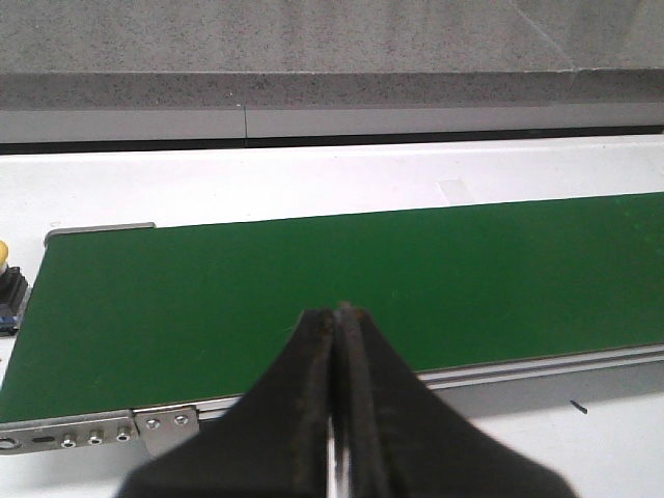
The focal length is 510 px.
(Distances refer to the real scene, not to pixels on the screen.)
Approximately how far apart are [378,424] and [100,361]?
285 mm

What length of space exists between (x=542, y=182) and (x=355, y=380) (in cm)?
55.5

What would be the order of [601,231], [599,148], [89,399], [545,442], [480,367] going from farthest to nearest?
[599,148] > [601,231] > [545,442] > [480,367] > [89,399]

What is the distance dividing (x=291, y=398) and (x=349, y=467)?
0.045 ft

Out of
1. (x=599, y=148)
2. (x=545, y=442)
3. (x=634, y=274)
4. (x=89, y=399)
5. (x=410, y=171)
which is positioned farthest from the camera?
(x=599, y=148)

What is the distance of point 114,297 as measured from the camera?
1.132 ft

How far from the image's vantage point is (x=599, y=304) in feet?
1.195

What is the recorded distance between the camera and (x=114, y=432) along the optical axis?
289 millimetres

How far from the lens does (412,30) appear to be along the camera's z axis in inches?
24.89

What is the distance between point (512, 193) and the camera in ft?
1.850

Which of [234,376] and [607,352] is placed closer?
[234,376]

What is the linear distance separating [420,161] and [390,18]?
0.661ft

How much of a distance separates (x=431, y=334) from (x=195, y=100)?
35.9 cm

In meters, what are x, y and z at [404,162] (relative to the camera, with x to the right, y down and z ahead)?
(0.083, -0.074, 0.595)

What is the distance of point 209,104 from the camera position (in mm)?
548

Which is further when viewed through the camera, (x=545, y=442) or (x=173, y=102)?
(x=173, y=102)

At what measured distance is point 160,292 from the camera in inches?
13.82

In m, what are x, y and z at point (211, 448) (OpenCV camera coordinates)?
(-0.015, 0.028, 0.064)

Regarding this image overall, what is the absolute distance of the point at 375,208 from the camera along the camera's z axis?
533 millimetres

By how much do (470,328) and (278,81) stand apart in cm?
33.1

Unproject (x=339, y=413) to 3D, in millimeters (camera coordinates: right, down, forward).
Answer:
(1, 39, 105)

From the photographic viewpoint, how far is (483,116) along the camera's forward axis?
0.618 meters

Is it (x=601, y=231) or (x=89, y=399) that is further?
(x=601, y=231)
